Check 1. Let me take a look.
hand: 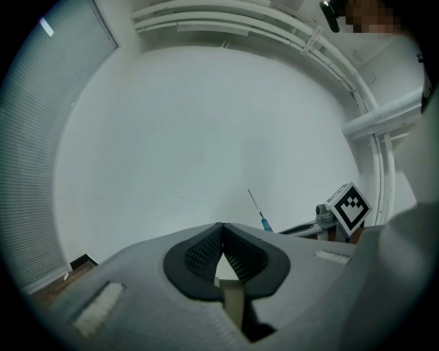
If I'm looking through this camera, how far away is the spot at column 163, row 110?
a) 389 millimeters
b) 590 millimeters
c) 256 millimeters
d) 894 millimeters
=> b
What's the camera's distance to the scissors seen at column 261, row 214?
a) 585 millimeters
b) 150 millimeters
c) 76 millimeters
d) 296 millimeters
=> a
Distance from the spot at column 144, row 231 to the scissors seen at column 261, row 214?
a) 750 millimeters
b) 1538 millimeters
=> a
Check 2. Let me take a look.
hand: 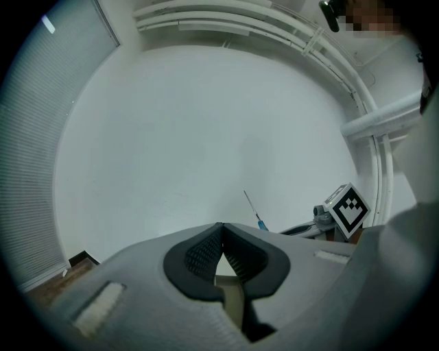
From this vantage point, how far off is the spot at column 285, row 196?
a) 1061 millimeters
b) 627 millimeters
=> b
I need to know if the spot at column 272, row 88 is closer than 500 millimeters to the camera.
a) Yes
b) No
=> b
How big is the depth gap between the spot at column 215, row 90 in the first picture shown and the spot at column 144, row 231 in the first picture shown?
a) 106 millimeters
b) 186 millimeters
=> a
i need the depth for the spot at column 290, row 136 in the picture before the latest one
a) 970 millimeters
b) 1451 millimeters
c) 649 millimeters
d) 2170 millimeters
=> c
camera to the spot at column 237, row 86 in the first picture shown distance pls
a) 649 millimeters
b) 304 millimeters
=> a
